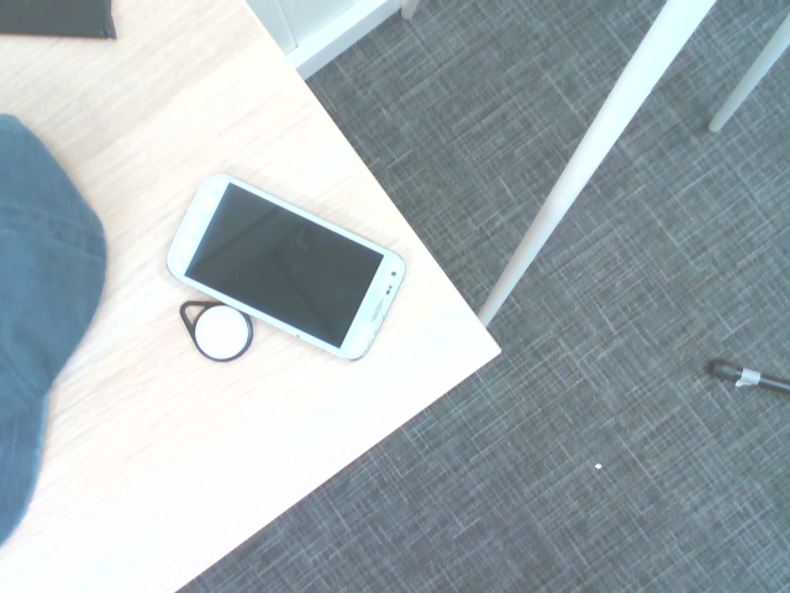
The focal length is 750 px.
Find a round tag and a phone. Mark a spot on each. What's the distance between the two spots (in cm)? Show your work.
Round tag: pixel (222, 332), depth ≈ 43.5 cm
Phone: pixel (291, 264), depth ≈ 43.1 cm
Offset in the image plane ≈ 5.7 cm
Depth offset = 43.5 - 43.1 = 0.4 cm
Straight-line distance = √(offset in the image plane² + depth offset²) = √(5.7² + 0.4²) = 5.7 cm
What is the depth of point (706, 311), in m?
1.218
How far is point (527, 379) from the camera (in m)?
1.213
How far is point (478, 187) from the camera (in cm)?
125.3
